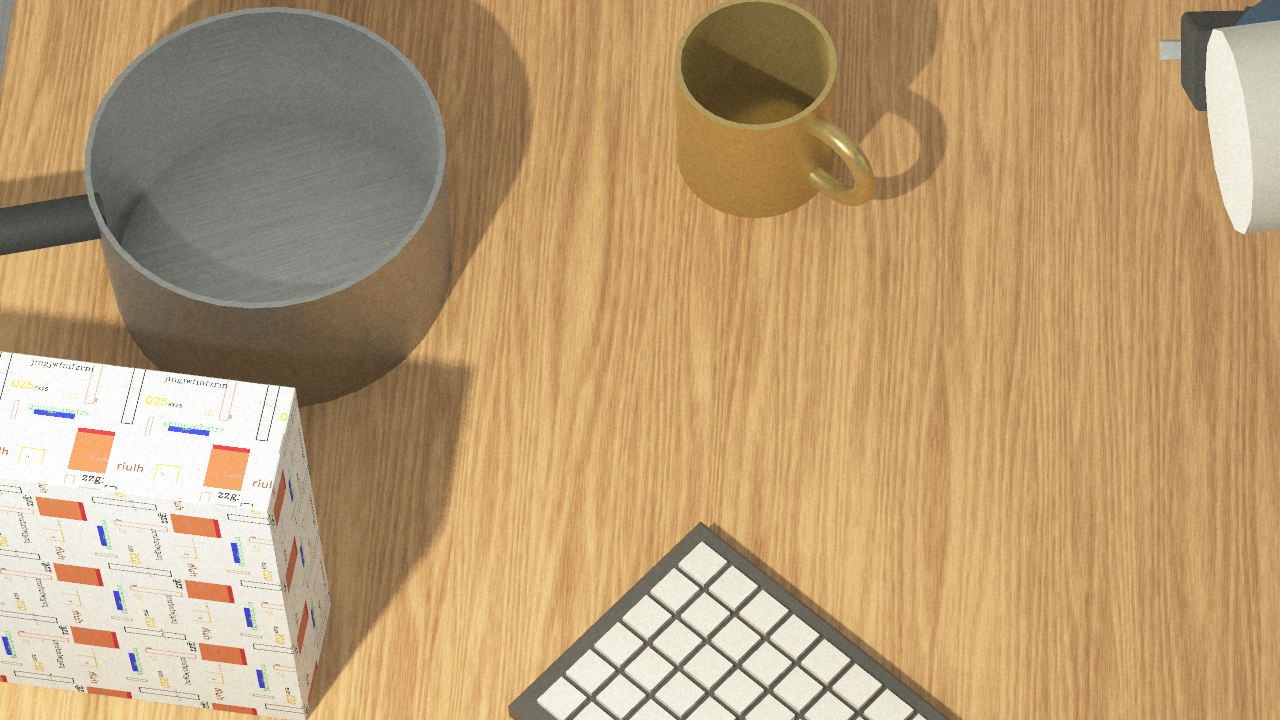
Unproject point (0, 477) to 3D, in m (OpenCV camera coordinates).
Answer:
(-0.271, 0.050, 1.945)

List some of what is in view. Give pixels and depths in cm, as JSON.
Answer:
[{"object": "mug", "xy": [762, 111], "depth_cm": 226.7}]

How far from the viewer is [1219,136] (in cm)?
182.0

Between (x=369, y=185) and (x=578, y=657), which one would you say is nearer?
(x=578, y=657)

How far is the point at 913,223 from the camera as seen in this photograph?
223.6 cm

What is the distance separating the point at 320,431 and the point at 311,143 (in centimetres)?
16.3

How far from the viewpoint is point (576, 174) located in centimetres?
225.5

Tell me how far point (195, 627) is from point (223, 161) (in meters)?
0.310

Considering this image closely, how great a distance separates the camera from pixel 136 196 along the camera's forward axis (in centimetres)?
224.2

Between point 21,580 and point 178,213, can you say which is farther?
point 178,213

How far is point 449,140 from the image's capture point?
2.267 m

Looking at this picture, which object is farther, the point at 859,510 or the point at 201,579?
the point at 859,510

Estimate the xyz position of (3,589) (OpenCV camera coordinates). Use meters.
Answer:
(-0.282, 0.102, 2.034)

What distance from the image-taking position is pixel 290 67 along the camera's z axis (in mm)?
2230

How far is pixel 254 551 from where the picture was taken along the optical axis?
196.6cm

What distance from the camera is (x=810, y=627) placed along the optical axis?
82.91 inches

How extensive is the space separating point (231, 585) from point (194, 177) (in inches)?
12.64

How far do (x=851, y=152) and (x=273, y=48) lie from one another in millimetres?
285
